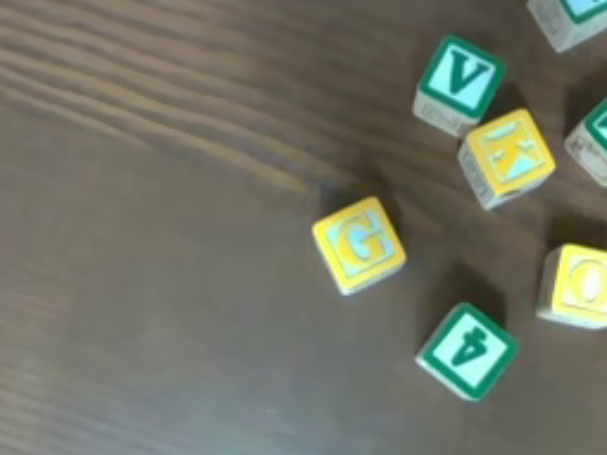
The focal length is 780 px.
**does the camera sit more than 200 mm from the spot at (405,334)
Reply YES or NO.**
YES

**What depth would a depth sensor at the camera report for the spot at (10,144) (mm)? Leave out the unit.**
368

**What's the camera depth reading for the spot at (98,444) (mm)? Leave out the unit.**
340

